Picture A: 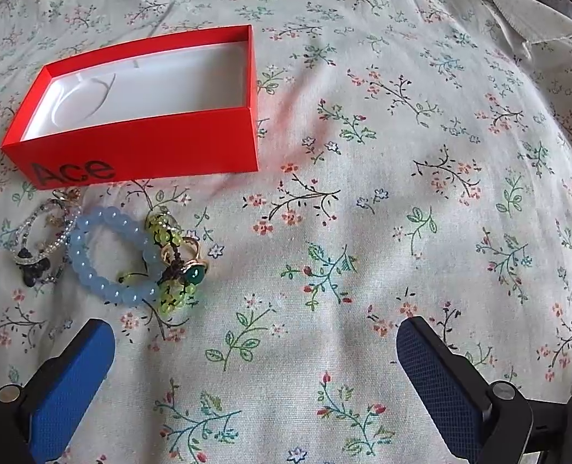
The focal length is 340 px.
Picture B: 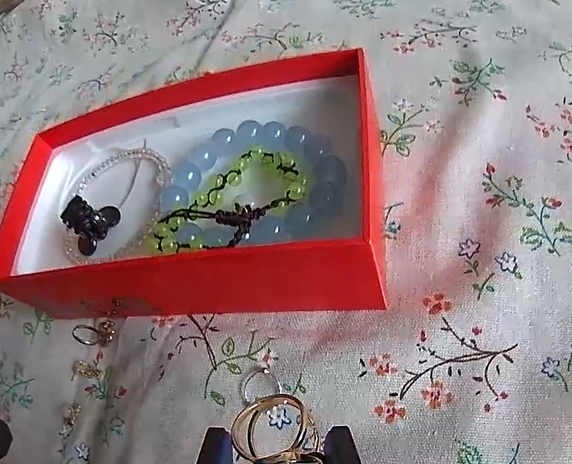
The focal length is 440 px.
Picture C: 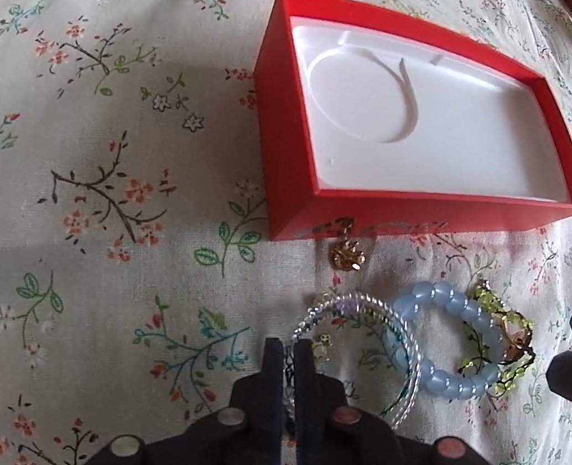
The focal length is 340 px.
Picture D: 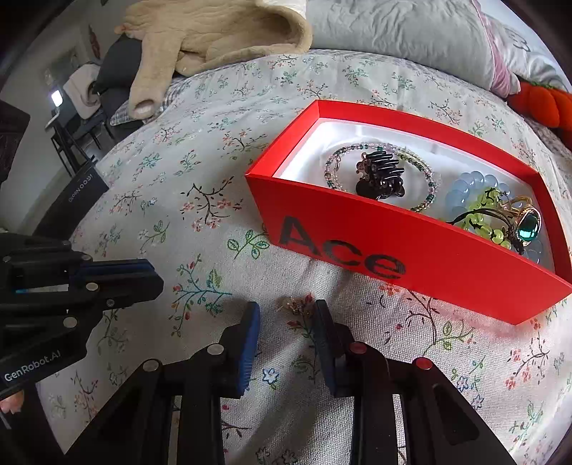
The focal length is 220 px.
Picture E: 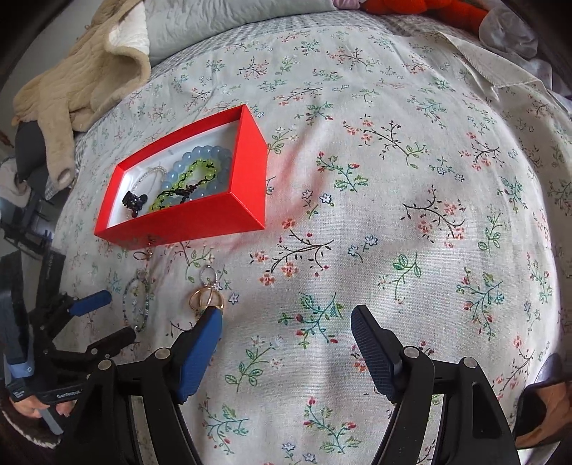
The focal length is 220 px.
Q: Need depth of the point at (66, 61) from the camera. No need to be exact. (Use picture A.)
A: From the lens, the point at (66, 61) is about 20 centimeters away.
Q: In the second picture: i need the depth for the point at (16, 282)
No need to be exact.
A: The camera is separated from the point at (16, 282) by 17 centimeters.
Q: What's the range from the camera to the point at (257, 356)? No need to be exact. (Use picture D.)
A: The point at (257, 356) sits 11 centimeters from the camera.
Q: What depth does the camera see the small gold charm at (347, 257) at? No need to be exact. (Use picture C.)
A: The small gold charm at (347, 257) appears at a camera distance of 15 centimeters.
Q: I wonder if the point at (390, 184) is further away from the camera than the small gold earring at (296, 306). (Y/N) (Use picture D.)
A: N
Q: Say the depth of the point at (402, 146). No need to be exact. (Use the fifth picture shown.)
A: The scene depth at the point at (402, 146) is 16 centimeters.
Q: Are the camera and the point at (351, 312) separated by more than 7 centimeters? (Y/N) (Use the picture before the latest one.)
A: Y
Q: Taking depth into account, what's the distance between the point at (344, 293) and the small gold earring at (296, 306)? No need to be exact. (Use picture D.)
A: A straight line from the point at (344, 293) to the small gold earring at (296, 306) would be 3 centimeters long.
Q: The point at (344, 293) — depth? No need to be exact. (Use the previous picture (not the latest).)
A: From the lens, the point at (344, 293) is about 11 centimeters away.
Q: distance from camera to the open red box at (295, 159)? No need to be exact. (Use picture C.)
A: The open red box at (295, 159) lies at roughly 11 centimeters from the camera.
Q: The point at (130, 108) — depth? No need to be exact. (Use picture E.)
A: The camera sees the point at (130, 108) at a depth of 34 centimeters.
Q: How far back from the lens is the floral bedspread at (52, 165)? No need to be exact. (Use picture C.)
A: The depth of the floral bedspread at (52, 165) is 12 centimeters.
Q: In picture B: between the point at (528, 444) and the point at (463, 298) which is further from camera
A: Between the point at (463, 298) and the point at (528, 444), the one that lies farther from the camera is the point at (463, 298).
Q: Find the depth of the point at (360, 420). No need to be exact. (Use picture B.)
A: The distance between the lens and the point at (360, 420) is 15 centimeters.
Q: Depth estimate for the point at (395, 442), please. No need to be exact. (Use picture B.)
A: Along the camera's viewing axis, the point at (395, 442) is 14 centimeters out.
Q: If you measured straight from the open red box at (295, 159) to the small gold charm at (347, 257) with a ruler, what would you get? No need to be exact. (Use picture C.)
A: The real-world distance between the open red box at (295, 159) and the small gold charm at (347, 257) is approximately 6 centimeters.
